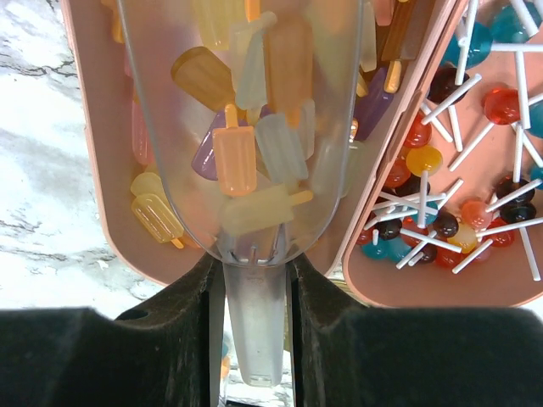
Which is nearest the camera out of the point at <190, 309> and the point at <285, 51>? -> the point at <190, 309>
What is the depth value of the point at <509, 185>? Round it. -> about 15 cm
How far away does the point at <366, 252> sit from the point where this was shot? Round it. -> about 18 cm
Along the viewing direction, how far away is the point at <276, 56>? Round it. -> about 10 cm
